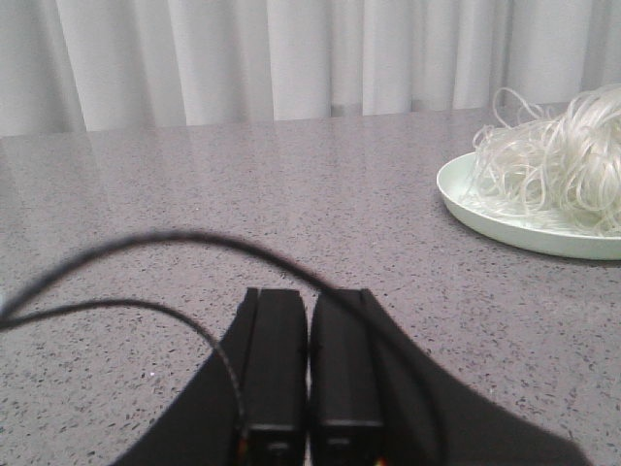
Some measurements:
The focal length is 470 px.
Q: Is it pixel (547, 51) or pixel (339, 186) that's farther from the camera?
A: pixel (547, 51)
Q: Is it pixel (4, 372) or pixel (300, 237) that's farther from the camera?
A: pixel (300, 237)
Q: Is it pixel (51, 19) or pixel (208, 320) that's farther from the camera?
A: pixel (51, 19)
